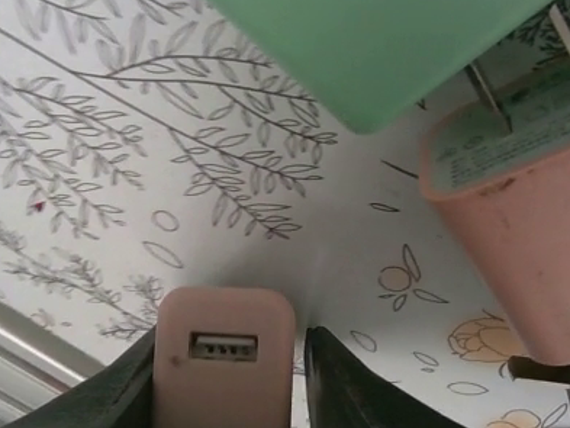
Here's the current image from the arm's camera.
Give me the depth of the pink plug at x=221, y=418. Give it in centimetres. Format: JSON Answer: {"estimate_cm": 10.6}
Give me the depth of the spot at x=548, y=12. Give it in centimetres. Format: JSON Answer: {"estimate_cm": 9.3}
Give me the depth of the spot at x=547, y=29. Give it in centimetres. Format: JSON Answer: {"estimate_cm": 9.5}
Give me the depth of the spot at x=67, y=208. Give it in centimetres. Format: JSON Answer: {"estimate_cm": 14.0}
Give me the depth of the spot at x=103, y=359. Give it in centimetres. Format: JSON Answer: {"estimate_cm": 17.7}
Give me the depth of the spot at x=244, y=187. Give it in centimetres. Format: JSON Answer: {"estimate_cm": 12.6}
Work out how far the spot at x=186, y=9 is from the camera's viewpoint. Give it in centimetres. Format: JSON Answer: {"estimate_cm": 10.5}
